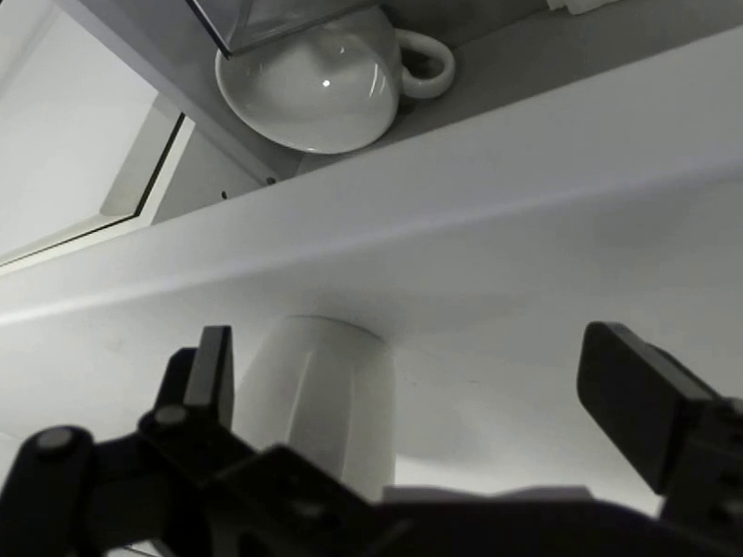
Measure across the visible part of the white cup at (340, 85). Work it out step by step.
Physical span ~ 11.9 cm
Edges: (238, 115), (451, 53)
Apparent span = sqrt((451 - 238)**2 + (115 - 53)**2) = 222 px
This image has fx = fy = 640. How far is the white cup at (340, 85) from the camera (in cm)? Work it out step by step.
Distance from the camera = focal length * physical span / apparent span = 640 * 11.9 / 222 = 34.3 cm
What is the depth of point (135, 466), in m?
0.109
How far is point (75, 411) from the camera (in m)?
0.533
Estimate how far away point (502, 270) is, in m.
0.164
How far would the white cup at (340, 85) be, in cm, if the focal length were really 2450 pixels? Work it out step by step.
Distance from the camera = focal length * physical span / apparent span = 2450 * 11.9 / 222 = 131.3 cm
